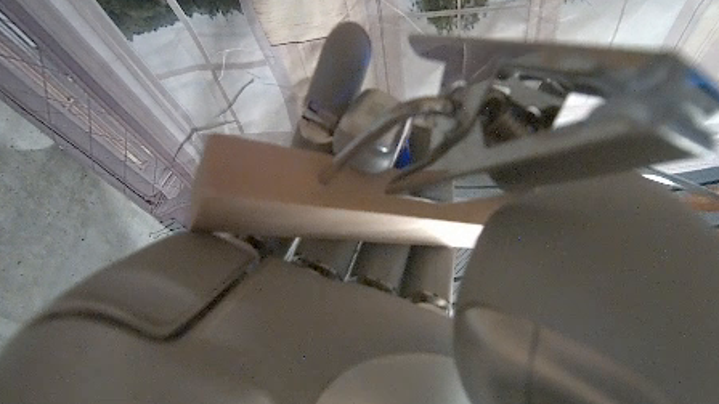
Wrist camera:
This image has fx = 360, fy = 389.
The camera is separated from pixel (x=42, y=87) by 52.9 centimetres.
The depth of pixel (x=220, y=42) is 50.4 centimetres.
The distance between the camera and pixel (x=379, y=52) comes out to 48.0 centimetres.
